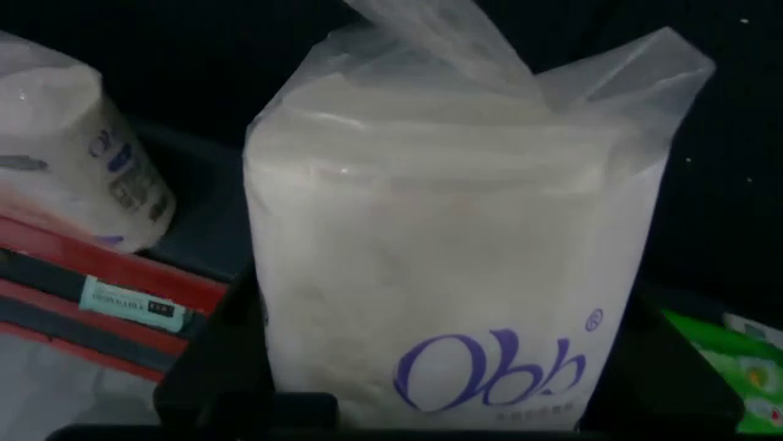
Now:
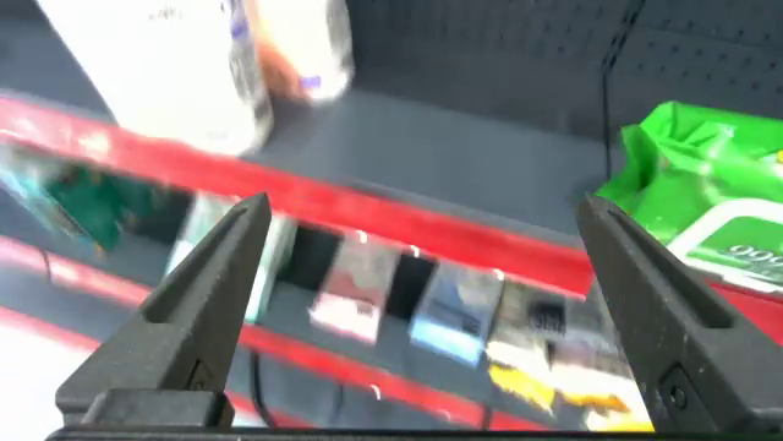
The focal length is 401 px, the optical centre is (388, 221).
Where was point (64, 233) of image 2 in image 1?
out of view
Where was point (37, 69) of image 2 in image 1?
out of view
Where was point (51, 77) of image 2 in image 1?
out of view
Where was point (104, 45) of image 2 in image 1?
out of view
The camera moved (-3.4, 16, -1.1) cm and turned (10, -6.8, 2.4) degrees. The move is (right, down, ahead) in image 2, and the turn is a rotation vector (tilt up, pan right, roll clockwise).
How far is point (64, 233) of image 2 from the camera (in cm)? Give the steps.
Match in image 1: out of view, so can't triangulate
Depth ≈ 85.9 cm
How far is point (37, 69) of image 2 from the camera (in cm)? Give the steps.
Match in image 1: out of view, so can't triangulate
Depth ≈ 48.3 cm
